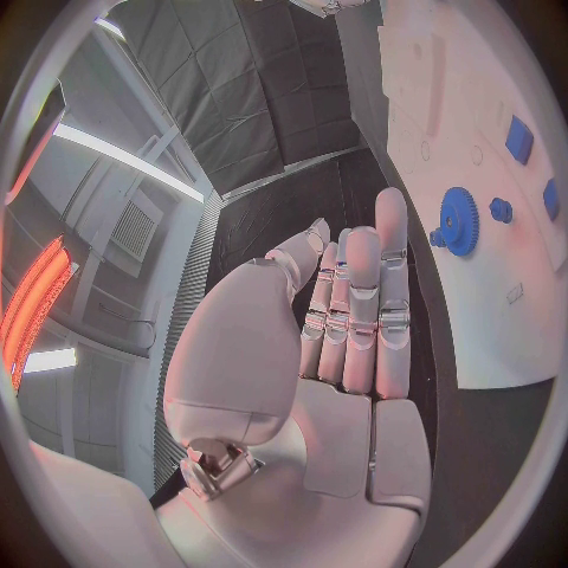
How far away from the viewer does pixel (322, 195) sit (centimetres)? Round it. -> Approximately 103 cm
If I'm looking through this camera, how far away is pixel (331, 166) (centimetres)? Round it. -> Approximately 109 cm
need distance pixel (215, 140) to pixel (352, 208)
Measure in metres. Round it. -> Approximately 1.07 m
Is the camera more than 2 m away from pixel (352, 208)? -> No
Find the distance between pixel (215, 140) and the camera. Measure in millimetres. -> Approximately 962 mm
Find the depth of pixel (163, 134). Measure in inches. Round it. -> Approximately 44 in
